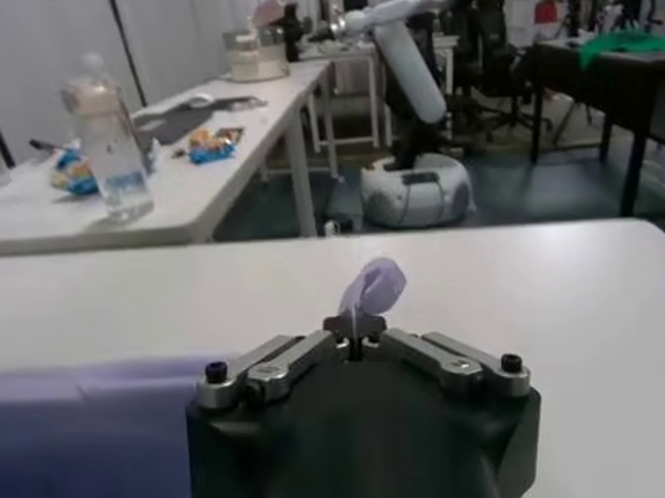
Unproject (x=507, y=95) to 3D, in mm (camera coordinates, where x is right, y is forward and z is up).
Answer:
(1365, 3414, 1199)

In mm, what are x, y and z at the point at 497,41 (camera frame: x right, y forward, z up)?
(1287, 3406, 1616)

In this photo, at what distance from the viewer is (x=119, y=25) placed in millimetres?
2840

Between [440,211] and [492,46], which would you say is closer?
[440,211]

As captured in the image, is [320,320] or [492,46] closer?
[320,320]

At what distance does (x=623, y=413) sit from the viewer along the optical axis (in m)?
0.28

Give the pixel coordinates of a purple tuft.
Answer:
[373, 287]

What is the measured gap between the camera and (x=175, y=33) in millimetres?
3547

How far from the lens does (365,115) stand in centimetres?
445.2

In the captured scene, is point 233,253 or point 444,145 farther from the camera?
point 444,145

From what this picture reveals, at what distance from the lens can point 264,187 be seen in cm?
315.0

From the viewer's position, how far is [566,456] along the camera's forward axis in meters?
0.26

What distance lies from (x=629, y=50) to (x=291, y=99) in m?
1.56

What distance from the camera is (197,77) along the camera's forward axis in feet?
12.71

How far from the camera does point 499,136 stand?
11.897 feet

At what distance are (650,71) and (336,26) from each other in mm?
1232

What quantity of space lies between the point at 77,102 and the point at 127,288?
0.984 feet

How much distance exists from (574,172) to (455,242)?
8.813 ft
